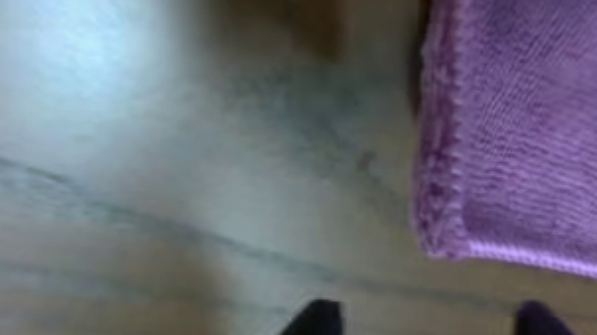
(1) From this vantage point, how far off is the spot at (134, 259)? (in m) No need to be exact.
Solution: around 0.14 meters
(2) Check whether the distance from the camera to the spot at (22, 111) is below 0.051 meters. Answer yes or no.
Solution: no
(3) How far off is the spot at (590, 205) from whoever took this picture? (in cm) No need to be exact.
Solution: around 14 centimeters
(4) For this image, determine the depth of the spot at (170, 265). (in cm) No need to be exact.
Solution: around 14 centimeters
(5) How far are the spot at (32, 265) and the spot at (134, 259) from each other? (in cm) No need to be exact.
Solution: around 2 centimeters
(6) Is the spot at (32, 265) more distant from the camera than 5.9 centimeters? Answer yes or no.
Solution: yes
